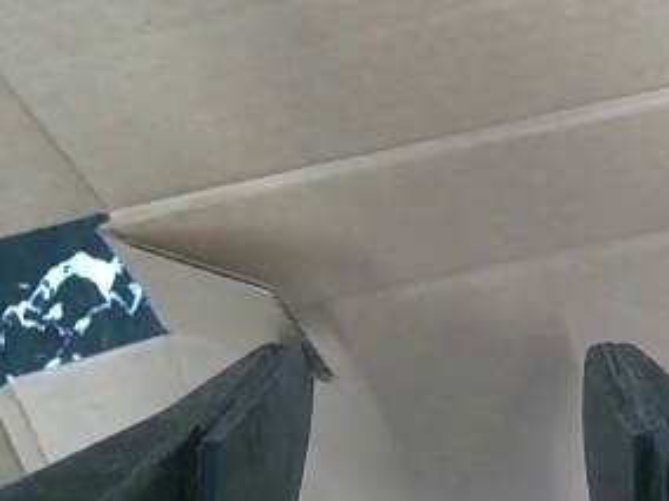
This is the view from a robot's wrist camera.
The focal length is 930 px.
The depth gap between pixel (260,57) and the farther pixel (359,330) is 40 mm.
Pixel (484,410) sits 181 mm from the camera.
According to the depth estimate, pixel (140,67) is 142 mm from the camera.
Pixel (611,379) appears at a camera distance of 125 mm.
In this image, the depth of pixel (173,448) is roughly 101 mm.
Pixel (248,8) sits 133 mm from the camera.
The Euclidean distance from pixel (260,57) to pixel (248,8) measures 8 mm.
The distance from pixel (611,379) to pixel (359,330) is 64 mm.
